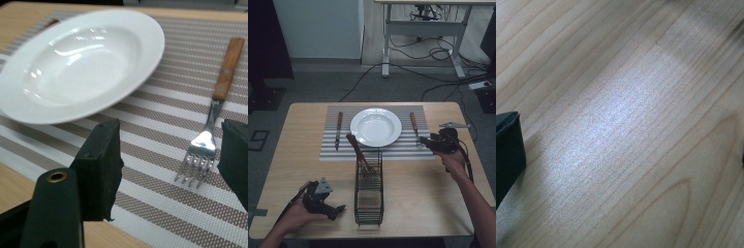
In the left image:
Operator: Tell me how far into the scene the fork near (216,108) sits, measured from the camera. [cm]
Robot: 20.6 centimetres
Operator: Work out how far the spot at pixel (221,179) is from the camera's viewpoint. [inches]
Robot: 6.7 inches
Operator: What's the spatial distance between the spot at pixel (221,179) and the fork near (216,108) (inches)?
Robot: 2.7 inches
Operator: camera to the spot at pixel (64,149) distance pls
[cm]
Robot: 23.7 centimetres
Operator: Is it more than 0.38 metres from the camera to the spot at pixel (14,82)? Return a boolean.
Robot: false
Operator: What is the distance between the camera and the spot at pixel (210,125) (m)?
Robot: 0.199 metres
